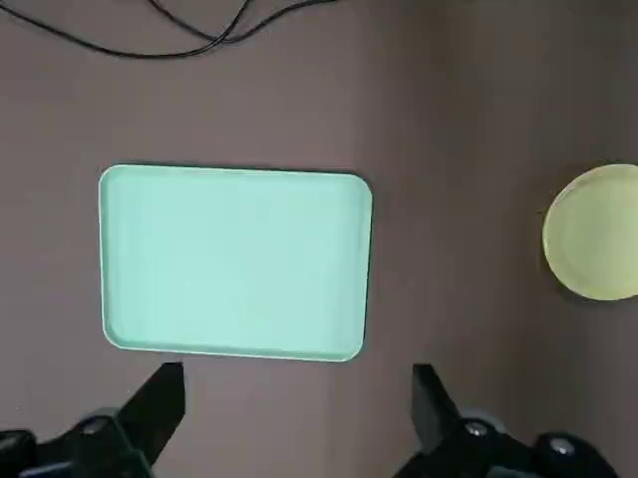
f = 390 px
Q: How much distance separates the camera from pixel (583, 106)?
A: 51.8 centimeters
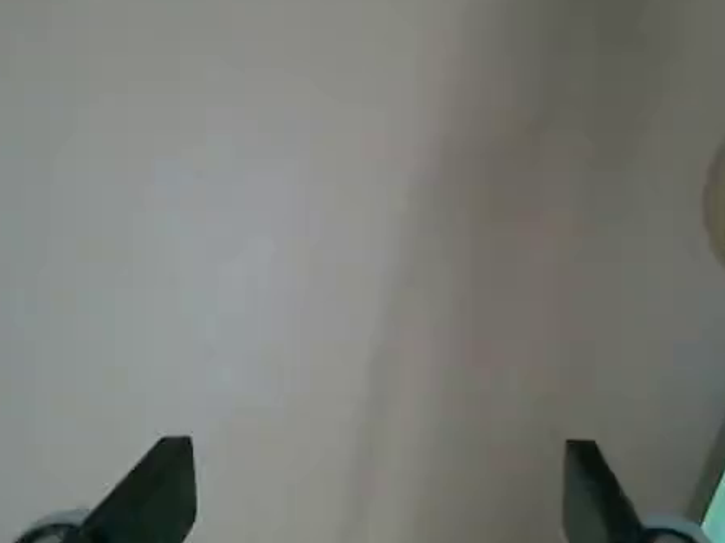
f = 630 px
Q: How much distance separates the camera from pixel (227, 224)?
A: 55.9 centimeters
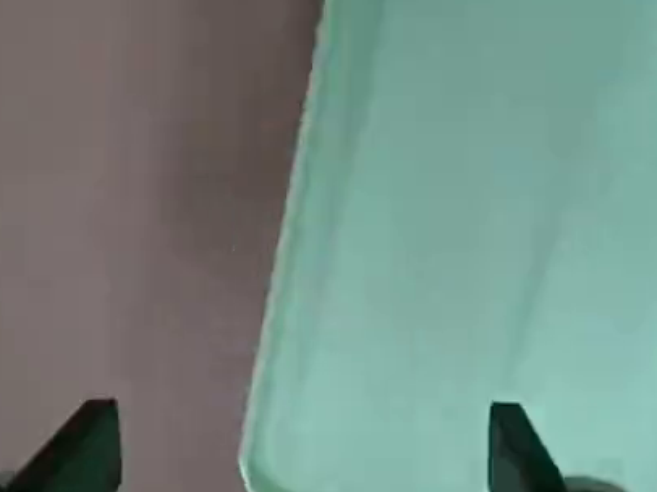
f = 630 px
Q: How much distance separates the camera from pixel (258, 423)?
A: 27.3 centimeters
